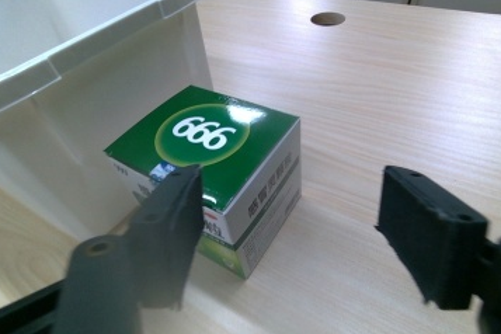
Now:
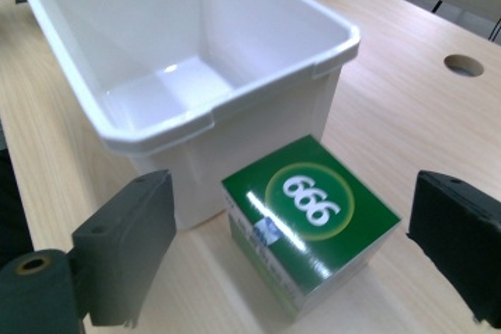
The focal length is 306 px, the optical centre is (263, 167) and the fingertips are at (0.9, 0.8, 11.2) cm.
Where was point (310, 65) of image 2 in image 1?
[154, 3]
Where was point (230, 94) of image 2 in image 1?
[70, 41]
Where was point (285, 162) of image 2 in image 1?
[169, 112]
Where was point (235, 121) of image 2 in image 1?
[91, 78]
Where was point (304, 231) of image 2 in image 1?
[204, 158]
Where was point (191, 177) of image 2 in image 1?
[69, 159]
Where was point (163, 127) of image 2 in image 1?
out of view
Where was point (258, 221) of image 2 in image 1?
[154, 168]
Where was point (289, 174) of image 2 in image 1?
[176, 120]
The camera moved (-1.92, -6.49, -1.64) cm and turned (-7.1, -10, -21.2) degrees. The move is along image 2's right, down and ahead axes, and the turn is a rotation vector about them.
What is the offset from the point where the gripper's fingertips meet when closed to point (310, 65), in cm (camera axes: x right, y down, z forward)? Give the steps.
In image 1: (154, 3)
Lens distortion: small
Corrected for the turn = (154, 3) rotated by (7.1, 10, 21.2) degrees = (280, -64)
Parallax in y = -64 − 65 = -129 px
Pixels from centre = -64 − 167 = -231 px
Depth = (focal length × move down − pixels from centre × move ahead) ÷ parallax = (306 × (-6.49) − (-231) × (-1.64)) ÷ (-129) = (-1985.94 − 378.84) ÷ (-129) = -2364.78 ÷ (-129) = 18.3 cm
Right of the camera = (x − centre x) × depth ÷ focal length = (310 − 263) × 18.3 ÷ 306 = 2.8 cm
Down from the camera = (y − centre y) × depth ÷ focal length = (65 − 167) × 18.3 ÷ 306 = -6.1 cm
Offset = (right, down, depth) − fingertips = (2.8, -6.1, 18.3) − (0.9, 0.8, 11.2) = (1.9, -6.9, 7.1) cm
Between the fingers? no
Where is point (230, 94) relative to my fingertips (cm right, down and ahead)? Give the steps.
In image 1: (70, 41)
Lens distortion: small
Corrected for the turn = (70, 41) rotated by (7.1, 10, 21.2) degrees = (189, -46)
Parallax in y = -46 − 94 = -140 px
Pixels from centre = -46 − 167 = -213 px
Depth = (focal length × move down − pixels from centre × move ahead) ÷ parallax = (306 × (-6.49) − (-213) × (-1.64)) ÷ (-140) = (-1985.94 − 349.32) ÷ (-140) = -2335.26 ÷ (-140) = 16.7 cm
Right of the camera = (x − centre x) × depth ÷ focal length = (230 − 263) × 16.7 ÷ 306 = -1.8 cm
Down from the camera = (y − centre y) × depth ÷ focal length = (94 − 167) × 16.7 ÷ 306 = -4.0 cm
Offset = (right, down, depth) − fingertips = (-1.8, -4.0, 16.7) − (0.9, 0.8, 11.2) = (-2.7, -4.8, 5.5) cm
Between the fingers? no
